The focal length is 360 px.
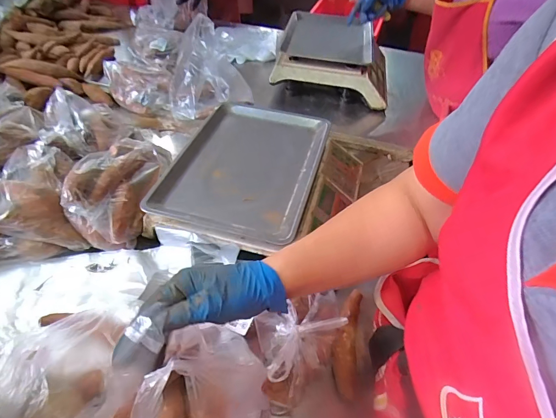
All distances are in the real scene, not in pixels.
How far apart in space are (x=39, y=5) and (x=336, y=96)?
1.033 m

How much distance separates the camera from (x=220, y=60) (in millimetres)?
838

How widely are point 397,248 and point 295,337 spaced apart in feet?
0.550

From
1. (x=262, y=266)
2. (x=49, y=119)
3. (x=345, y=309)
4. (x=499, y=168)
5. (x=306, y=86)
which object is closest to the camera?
(x=499, y=168)

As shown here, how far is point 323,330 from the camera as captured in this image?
18.04 inches

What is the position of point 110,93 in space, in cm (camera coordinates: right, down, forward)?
(-44.9, -30.9, 95.7)

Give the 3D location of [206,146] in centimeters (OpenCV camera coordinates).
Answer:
(-13.7, -12.0, 68.3)

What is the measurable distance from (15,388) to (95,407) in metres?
0.082

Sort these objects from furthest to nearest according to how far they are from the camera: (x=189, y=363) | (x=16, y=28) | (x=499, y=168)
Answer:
(x=16, y=28), (x=189, y=363), (x=499, y=168)

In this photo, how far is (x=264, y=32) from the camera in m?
1.289

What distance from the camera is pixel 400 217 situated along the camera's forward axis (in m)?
0.354

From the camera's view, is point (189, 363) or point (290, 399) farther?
point (290, 399)

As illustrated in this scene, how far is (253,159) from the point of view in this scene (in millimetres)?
706

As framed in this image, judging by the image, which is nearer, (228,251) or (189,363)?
(189,363)

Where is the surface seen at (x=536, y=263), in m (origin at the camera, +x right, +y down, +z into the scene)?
(0.136, 0.029, 0.189)

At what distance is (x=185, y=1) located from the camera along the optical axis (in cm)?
116.2

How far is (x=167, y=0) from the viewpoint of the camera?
112.1 cm

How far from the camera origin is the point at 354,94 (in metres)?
0.935

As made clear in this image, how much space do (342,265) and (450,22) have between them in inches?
29.17

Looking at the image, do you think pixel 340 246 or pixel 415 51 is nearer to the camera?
pixel 340 246

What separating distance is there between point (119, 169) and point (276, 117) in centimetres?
32.5

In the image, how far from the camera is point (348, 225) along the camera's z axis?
0.362m

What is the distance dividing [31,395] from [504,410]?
0.418m
